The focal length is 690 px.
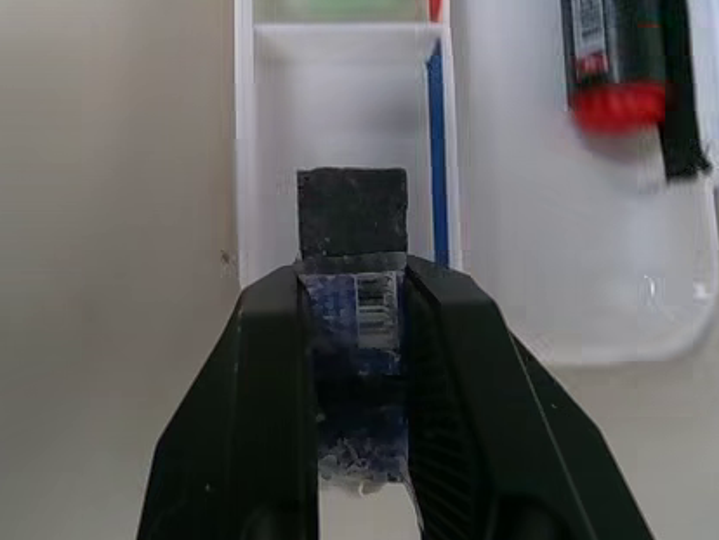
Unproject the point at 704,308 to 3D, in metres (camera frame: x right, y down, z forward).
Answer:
(0.064, 0.007, 0.135)

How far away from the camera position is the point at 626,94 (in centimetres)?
12.4

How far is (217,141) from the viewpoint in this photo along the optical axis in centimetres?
12.9

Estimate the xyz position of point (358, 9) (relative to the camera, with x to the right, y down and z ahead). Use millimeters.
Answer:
(0, -49, 126)

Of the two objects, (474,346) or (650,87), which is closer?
(474,346)

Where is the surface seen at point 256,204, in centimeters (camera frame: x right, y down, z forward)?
(-1.9, -1.2, 12.7)

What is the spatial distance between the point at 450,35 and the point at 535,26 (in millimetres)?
18

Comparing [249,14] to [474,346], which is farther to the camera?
[249,14]

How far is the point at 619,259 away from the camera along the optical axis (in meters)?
0.133

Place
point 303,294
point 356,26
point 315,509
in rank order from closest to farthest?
point 315,509 < point 303,294 < point 356,26

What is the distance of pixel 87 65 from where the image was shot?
0.420 ft

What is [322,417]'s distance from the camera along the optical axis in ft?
0.291

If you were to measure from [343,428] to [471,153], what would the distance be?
0.064 m

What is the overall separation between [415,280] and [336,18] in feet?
0.199

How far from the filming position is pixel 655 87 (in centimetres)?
12.4

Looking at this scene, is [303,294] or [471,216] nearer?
[303,294]

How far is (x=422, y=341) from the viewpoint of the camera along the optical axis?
8.3 centimetres

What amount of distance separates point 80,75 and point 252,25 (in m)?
0.036

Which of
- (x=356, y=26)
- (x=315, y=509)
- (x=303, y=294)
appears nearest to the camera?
(x=315, y=509)

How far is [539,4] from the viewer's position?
0.439ft

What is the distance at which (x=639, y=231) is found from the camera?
0.437 ft

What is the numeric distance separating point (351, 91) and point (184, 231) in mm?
42

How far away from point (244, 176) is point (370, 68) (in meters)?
0.032
